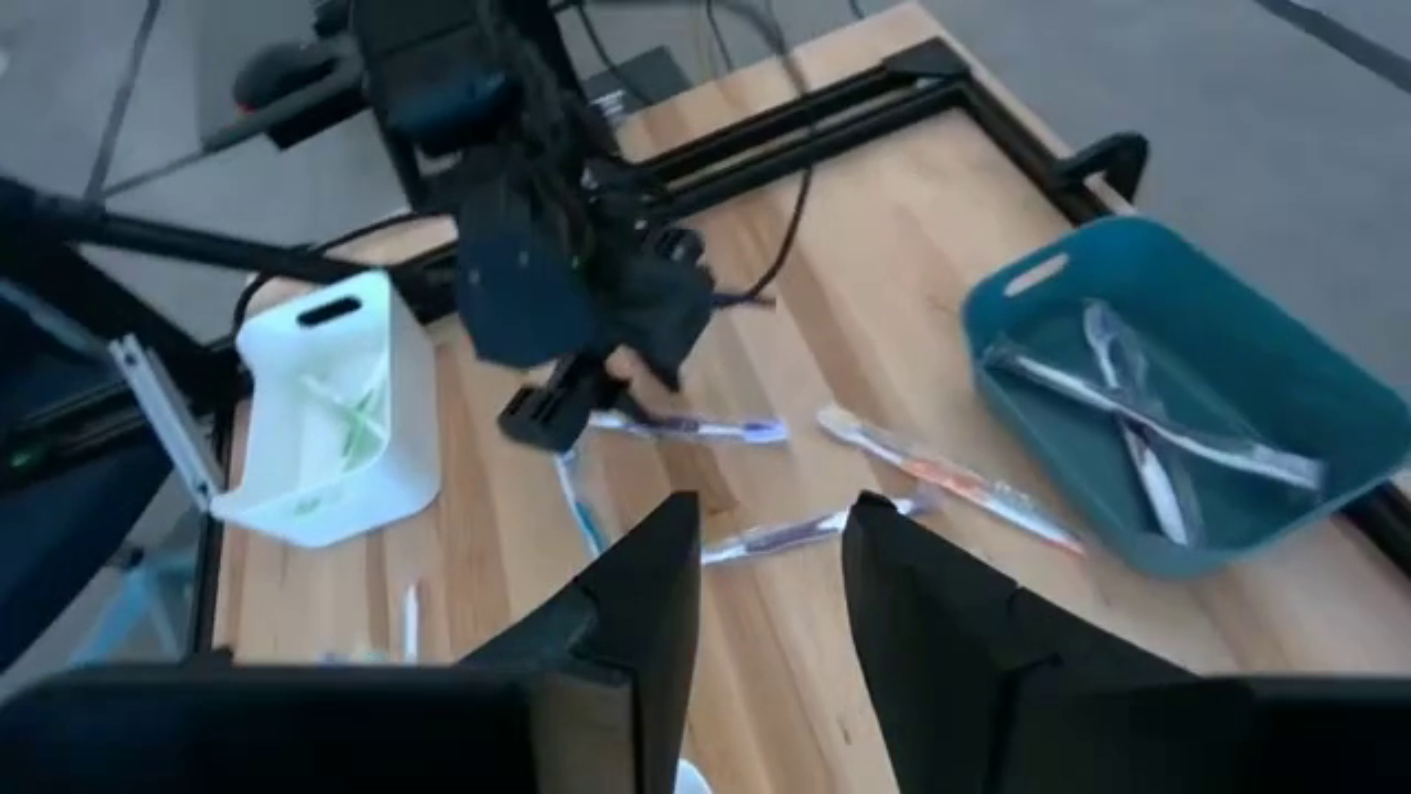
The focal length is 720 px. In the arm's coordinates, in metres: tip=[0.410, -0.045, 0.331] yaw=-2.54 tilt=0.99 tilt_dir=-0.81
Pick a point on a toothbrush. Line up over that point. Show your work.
Toothbrush: pixel (918, 462)
Where the gripper would land: (870, 790)
Offset right in the picture ≈ 0.056 m
Offset up in the picture ≈ 0.191 m
Picture right, in the arm's axes = (cos(yaw), sin(yaw)) = (cos(-2.54), sin(-2.54)) = (-0.824, -0.566)
Picture up, in the arm's axes = (-sin(yaw), cos(yaw)) = (0.566, -0.824)
Move = offset right * picture right + offset up * picture up = 0.056 * (-0.824, -0.566) + 0.191 * (0.566, -0.824) = (0.062, -0.189) m
New position = tip + move = (0.410, -0.045) + (0.062, -0.189) = (0.472, -0.234) m
Length of the move = sqrt(0.062^2 + (-0.189)^2) = 0.199 m
Lined up before moving (within 0.02 m)? 0.199 >= 0.02, so no
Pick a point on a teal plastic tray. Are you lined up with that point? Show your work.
Teal plastic tray: pixel (1251, 378)
Where the gripper would land: (870, 790)
Offset right in the picture ≈ 0.249 m
Offset up in the picture ≈ 0.203 m
Picture right, in the arm's axes = (cos(yaw), sin(yaw)) = (cos(-2.54), sin(-2.54)) = (-0.824, -0.566)
Picture up, in the arm's axes = (-sin(yaw), cos(yaw)) = (0.566, -0.824)
Move = offset right * picture right + offset up * picture up = 0.249 * (-0.824, -0.566) + 0.203 * (0.566, -0.824) = (-0.090, -0.308) m
New position = tip + move = (0.410, -0.045) + (-0.090, -0.308) = (0.320, -0.353) m
Length of the move = sqrt((-0.090)^2 + (-0.308)^2) = 0.321 m
Lined up (within 0.02 m)? 0.321 >= 0.02, so no
